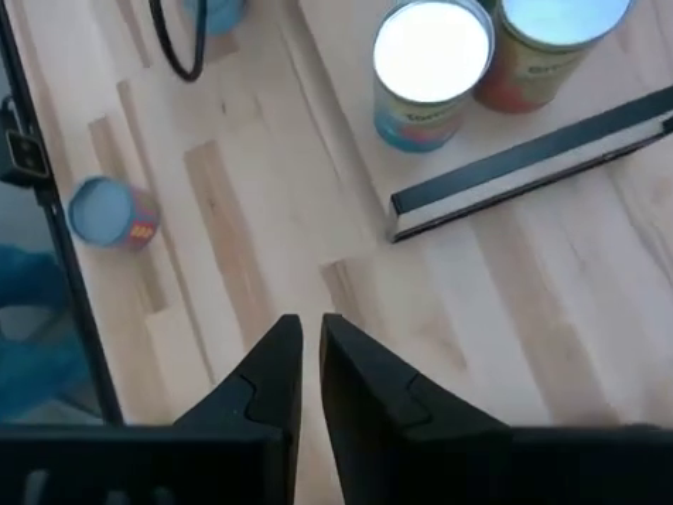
- Which word wrongly describes where the orange-patterned can at 550,30 is relative to the short blue-lidded can at 434,44, left or right?
- Left
- Seen from the camera, does reaching the short blue-lidded can at 434,44 from its left put the hand between the orange-patterned can at 550,30 and the short blue-lidded can at 434,44?
- No
